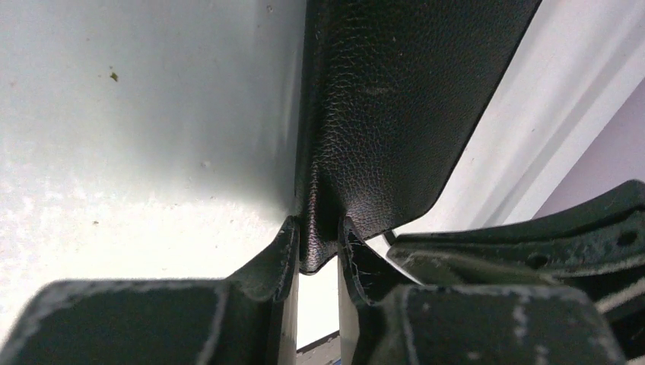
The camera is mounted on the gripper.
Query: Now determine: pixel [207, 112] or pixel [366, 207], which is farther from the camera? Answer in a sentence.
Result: Pixel [366, 207] is more distant.
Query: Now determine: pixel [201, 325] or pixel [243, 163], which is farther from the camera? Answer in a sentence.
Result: Pixel [243, 163] is more distant.
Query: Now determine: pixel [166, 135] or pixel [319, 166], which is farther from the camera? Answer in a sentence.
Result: Pixel [319, 166] is more distant.
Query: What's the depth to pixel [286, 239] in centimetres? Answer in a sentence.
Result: That's 11.0 centimetres.
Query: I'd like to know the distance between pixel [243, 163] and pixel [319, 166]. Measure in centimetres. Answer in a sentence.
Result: They're about 2.9 centimetres apart.
